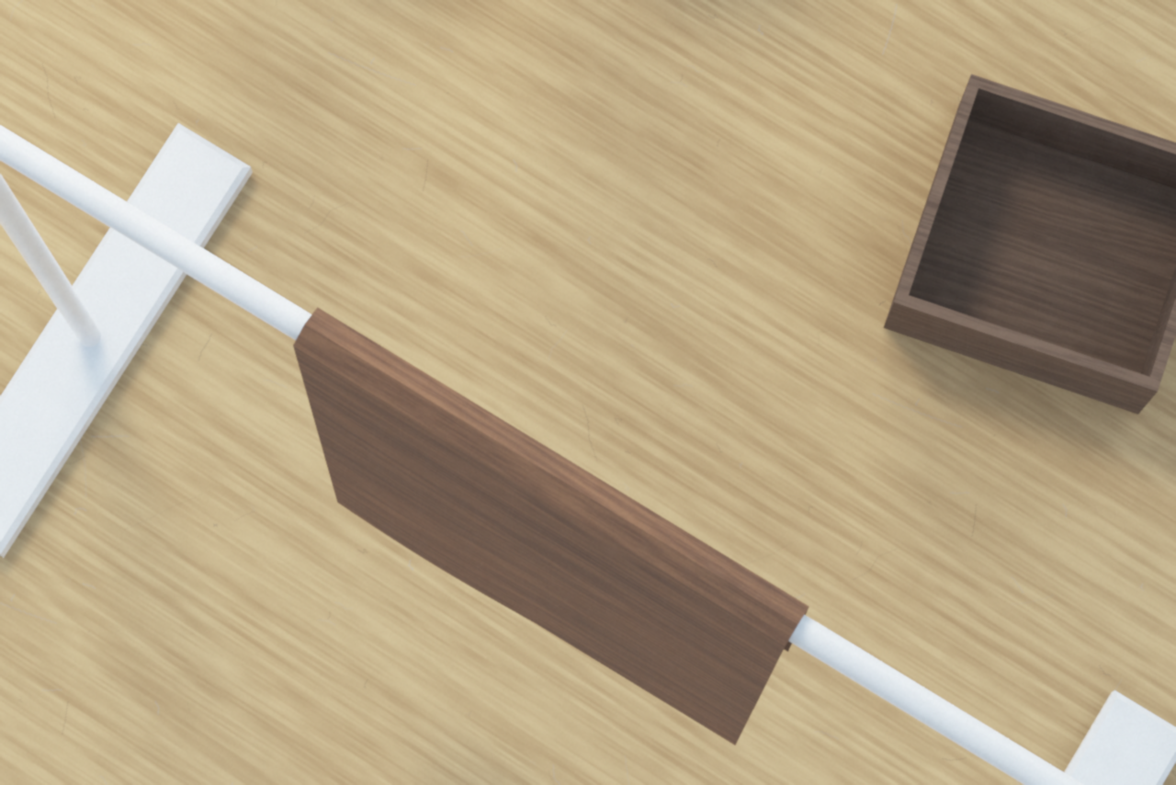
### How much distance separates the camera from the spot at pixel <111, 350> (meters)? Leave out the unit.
1.35

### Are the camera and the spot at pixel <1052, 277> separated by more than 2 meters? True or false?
False

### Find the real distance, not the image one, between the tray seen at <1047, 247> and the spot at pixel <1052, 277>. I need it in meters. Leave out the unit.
0.01

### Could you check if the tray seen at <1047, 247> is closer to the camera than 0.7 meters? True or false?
False

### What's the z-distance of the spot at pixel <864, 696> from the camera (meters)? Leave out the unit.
1.34

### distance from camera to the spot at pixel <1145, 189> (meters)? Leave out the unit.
1.37

